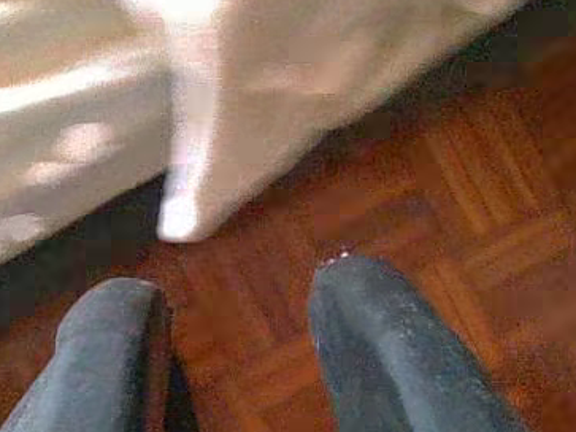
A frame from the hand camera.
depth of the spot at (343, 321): 8.6 centimetres
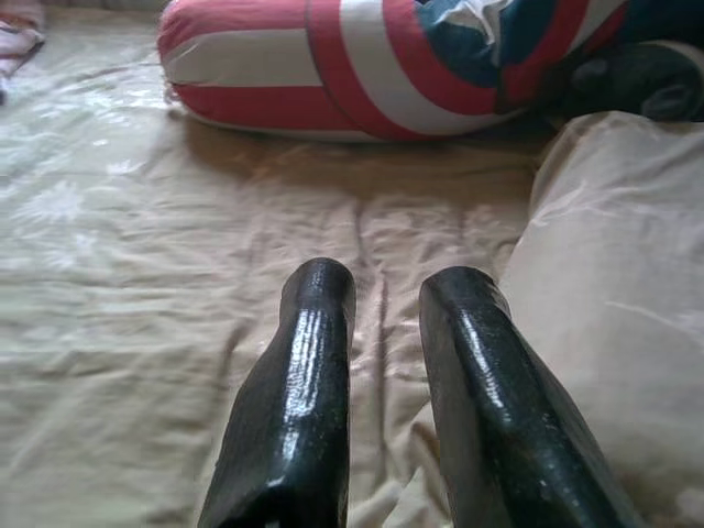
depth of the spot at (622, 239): 38.4 centimetres
